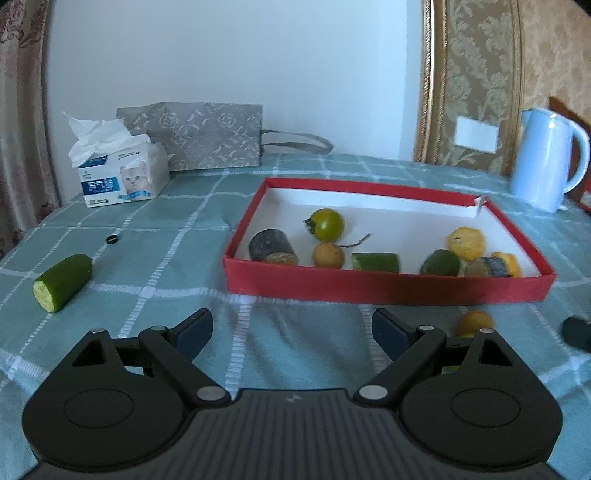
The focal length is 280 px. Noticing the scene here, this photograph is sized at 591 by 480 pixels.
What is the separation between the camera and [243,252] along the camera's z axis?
242mm

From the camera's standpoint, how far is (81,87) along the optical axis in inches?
24.07

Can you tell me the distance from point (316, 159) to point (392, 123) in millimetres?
360

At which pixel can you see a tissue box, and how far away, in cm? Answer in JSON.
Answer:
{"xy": [122, 176], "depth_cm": 34.4}

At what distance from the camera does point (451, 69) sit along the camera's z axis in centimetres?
56.9

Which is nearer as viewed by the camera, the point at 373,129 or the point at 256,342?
the point at 256,342

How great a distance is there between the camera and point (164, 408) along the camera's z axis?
5.2cm

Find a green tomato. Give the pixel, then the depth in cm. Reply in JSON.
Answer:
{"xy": [326, 225], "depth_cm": 26.0}

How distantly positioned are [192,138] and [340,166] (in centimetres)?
29.3

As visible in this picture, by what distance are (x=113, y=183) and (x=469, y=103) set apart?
2.950 feet

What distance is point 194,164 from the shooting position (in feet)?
1.52

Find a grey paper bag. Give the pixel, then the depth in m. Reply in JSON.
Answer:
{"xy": [200, 135], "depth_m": 0.460}

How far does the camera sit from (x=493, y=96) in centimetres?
59.6

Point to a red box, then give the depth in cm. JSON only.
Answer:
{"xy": [388, 285], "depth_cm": 19.2}

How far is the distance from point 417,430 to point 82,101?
1.09 metres

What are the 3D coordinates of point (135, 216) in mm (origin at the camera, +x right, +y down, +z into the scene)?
(-211, -39, 325)

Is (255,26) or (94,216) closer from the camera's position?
(94,216)

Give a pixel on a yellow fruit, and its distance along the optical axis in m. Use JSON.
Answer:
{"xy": [474, 322], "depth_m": 0.158}

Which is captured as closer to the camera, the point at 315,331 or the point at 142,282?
the point at 315,331

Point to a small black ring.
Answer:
(111, 239)

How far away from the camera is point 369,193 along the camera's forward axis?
35.2 centimetres

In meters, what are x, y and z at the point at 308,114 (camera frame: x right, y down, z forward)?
(0.043, -0.376, 0.731)

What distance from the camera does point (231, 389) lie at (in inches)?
5.52
